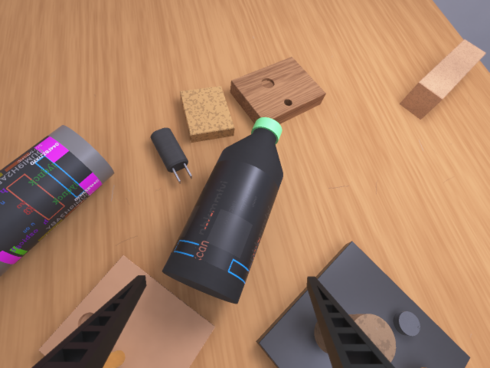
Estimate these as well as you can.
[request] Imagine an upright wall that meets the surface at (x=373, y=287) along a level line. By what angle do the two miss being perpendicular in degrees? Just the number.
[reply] 0
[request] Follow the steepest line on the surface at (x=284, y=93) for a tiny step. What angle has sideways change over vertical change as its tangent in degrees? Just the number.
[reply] 90
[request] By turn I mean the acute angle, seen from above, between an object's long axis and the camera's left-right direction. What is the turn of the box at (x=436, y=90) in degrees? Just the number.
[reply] 44
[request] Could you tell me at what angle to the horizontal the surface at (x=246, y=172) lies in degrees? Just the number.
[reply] 0
